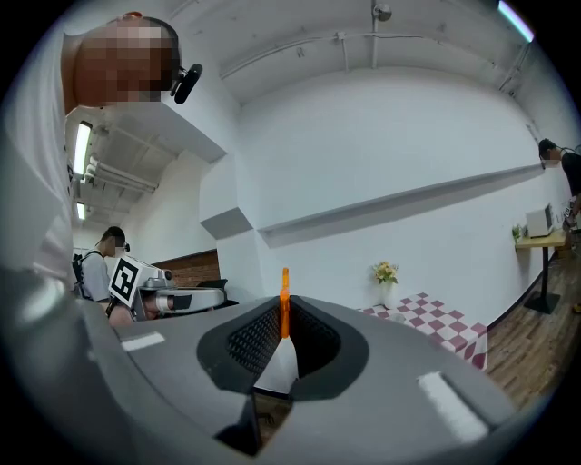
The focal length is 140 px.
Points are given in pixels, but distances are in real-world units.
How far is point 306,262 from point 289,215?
38.4 cm

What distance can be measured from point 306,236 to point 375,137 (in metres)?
0.92

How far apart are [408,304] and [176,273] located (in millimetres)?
2498

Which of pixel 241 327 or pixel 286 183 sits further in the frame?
pixel 286 183

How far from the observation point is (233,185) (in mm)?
906

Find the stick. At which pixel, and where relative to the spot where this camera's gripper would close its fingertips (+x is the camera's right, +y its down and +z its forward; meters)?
(283,304), offset (0.002, 0.006, -0.006)

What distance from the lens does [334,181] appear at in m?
0.86

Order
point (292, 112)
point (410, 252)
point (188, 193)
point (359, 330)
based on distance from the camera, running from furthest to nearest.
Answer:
point (188, 193) > point (292, 112) > point (410, 252) > point (359, 330)

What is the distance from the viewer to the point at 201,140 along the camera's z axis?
80.0 cm

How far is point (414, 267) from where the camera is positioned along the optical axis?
766 mm

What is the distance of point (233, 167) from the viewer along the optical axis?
93.6 centimetres

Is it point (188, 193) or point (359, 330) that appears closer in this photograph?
point (359, 330)

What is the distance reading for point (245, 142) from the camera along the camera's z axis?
1.17 metres

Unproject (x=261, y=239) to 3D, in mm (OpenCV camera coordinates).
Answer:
(-219, 69, 1052)

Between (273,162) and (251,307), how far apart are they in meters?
1.12

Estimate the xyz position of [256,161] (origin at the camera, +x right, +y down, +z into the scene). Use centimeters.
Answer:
(-28.9, -59.8, 109.0)

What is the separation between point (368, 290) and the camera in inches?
33.81

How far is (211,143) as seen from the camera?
866 millimetres
